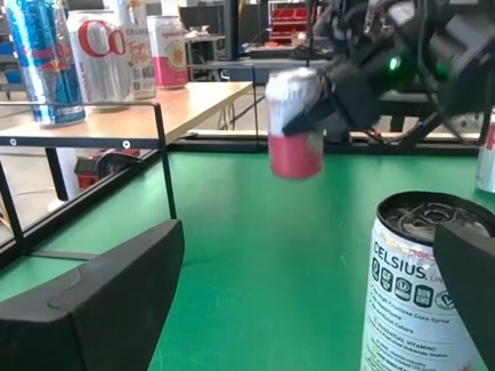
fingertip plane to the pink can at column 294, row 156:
29 centimetres
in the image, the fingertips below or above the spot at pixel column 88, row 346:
above
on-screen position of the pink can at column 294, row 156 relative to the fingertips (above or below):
above
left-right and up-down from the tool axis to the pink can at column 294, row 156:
right 1 centimetre, down 7 centimetres
